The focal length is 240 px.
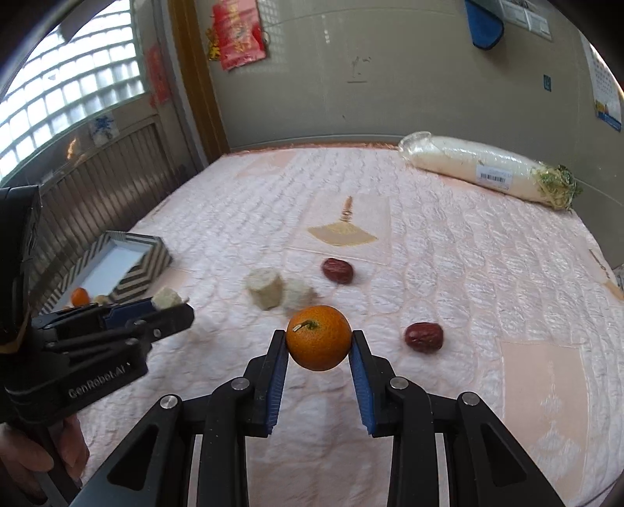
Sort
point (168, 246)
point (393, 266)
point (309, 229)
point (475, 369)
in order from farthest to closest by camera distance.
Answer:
point (168, 246)
point (309, 229)
point (393, 266)
point (475, 369)

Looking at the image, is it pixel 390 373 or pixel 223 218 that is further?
pixel 223 218

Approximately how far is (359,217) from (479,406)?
0.797 feet

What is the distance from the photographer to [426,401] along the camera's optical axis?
0.06 m

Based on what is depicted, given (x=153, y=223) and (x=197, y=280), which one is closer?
(x=197, y=280)

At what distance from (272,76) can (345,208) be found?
1.882ft

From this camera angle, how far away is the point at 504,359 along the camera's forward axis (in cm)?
12.6

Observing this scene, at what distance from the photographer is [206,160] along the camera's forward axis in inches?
26.51

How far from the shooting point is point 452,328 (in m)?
0.15

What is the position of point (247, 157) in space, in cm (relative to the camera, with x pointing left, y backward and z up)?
(16.5, -53.3, 29.9)

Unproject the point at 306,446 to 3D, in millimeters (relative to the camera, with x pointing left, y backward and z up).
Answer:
(4, -116, -100)

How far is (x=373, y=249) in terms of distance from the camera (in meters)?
0.23

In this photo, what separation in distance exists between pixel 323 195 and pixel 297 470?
0.31 meters

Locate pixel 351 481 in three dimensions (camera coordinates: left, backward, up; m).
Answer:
(-0.022, -0.097, -0.114)

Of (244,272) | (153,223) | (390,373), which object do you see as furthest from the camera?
(153,223)

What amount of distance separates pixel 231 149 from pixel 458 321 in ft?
2.82

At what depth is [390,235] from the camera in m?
0.24

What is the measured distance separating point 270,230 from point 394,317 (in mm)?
175

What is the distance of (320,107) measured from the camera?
560mm

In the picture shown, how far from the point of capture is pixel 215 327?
18.8cm

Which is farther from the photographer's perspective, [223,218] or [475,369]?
[223,218]

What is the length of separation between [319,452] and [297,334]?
0.08m

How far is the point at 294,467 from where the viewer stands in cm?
10.7
